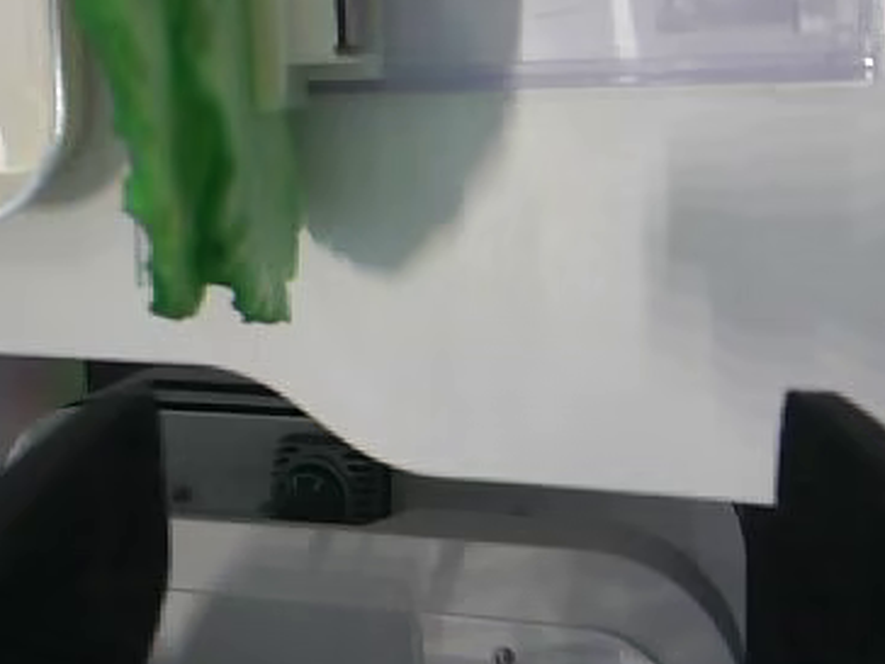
the lettuce at (x=188, y=42) side relative to gripper (left/right):
left
Aim at the lettuce at (x=188, y=42) image vertical direction:
up
the lettuce at (x=188, y=42) forward separation from fingertips along the gripper's pointing direction (metres):
0.08
